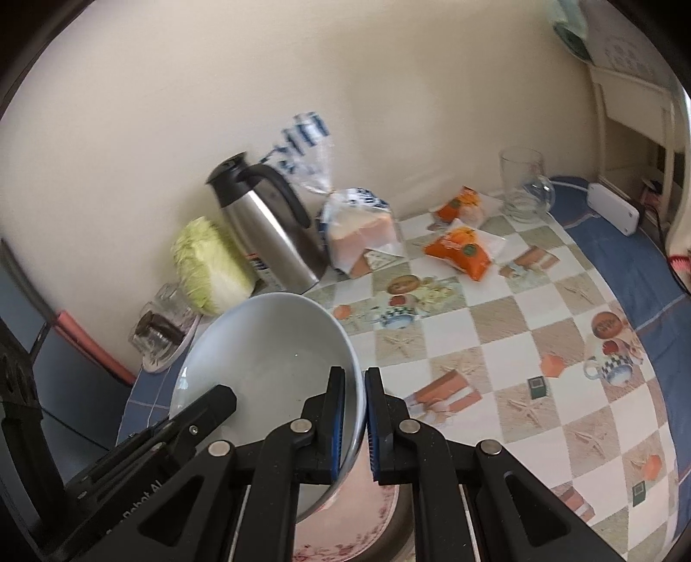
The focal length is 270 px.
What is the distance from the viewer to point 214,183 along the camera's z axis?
35.7cm

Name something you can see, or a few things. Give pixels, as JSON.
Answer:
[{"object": "white power adapter", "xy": [613, 208]}]

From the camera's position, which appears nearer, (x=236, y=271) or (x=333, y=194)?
(x=333, y=194)

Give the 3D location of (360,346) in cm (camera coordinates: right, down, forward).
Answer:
(1.4, 5.7, 36.2)

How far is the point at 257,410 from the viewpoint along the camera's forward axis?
0.142m

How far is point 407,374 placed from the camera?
30.7 centimetres

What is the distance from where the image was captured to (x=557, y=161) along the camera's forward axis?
38.7 centimetres

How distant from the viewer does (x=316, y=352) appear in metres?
0.142

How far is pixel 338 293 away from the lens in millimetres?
451

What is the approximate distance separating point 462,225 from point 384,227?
12.4 cm

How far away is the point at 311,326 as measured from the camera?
5.45 inches

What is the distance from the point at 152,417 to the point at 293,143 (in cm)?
62.4

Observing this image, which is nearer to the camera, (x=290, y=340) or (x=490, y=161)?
(x=290, y=340)

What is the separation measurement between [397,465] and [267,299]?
108 millimetres

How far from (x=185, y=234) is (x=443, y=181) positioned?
0.517 meters

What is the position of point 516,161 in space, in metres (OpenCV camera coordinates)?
(0.265, -0.228, 0.317)

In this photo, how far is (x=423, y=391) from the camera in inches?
11.22

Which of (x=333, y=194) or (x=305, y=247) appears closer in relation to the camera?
(x=333, y=194)
